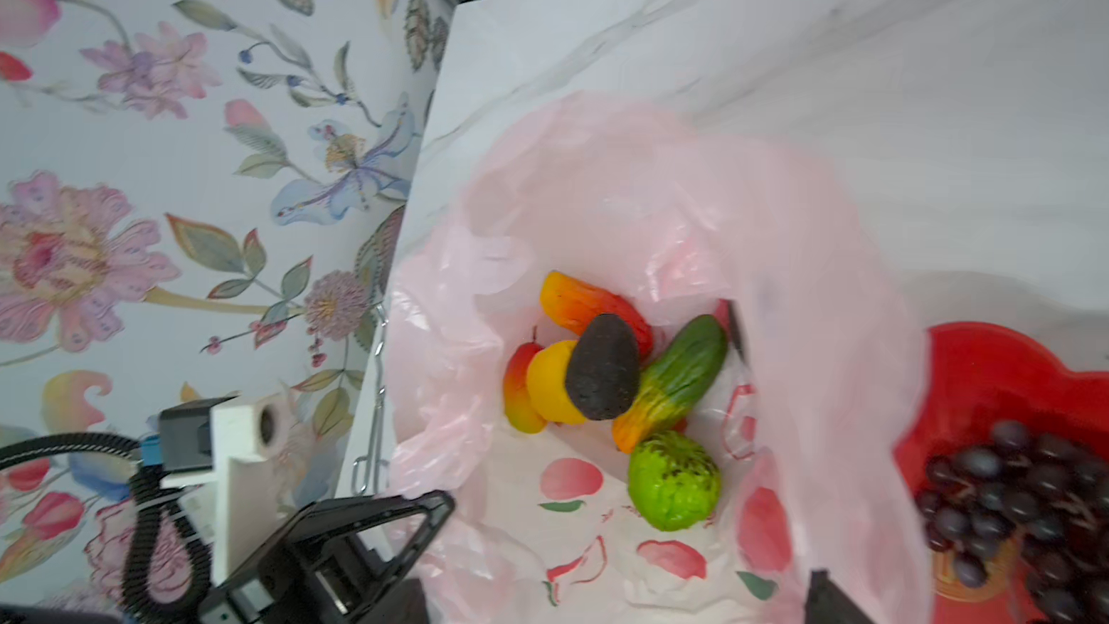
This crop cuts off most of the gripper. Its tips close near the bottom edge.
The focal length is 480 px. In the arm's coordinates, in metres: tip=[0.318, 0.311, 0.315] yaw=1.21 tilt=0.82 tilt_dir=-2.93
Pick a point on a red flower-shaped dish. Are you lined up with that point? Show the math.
Red flower-shaped dish: pixel (1096, 408)
Where the gripper would land, going straight down: (821, 492)
Gap right in the picture ~ 0.145 m
Gap up in the picture ~ 0.051 m
Picture right, in the arm's axes = (cos(yaw), sin(yaw)) = (cos(1.21), sin(1.21)) = (0.353, 0.936)
Picture up, in the arm's axes = (-sin(yaw), cos(yaw)) = (-0.936, 0.353)
Move = gap right * picture right + gap up * picture up = 0.145 * (0.353, 0.936) + 0.051 * (-0.936, 0.353) = (0.003, 0.154) m
Goal = tip + move = (0.318, 0.311) + (0.003, 0.154) = (0.321, 0.465) m
Distance to move = sqrt(0.003**2 + 0.154**2) = 0.154 m
Lined up (within 0.02 m)? 0.154 >= 0.02, so no
